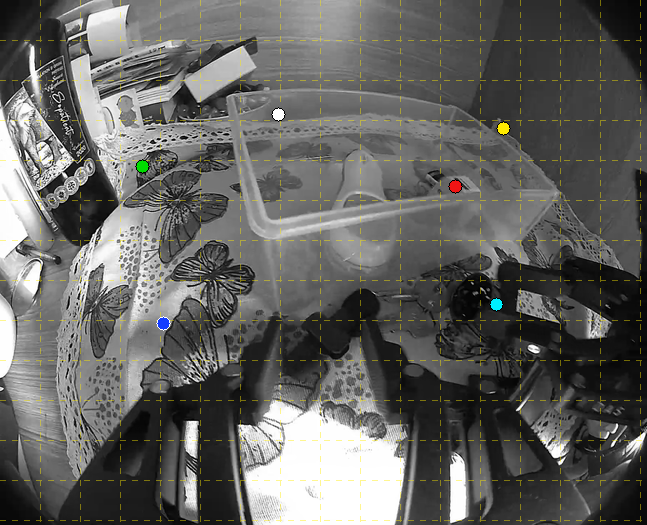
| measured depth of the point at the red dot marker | 169 mm |
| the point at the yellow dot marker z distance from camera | 308 mm |
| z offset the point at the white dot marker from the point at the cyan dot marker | 61 mm |
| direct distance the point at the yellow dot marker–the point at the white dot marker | 388 mm |
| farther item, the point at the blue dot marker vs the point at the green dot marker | The point at the green dot marker |
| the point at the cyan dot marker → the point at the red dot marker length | 96 mm |
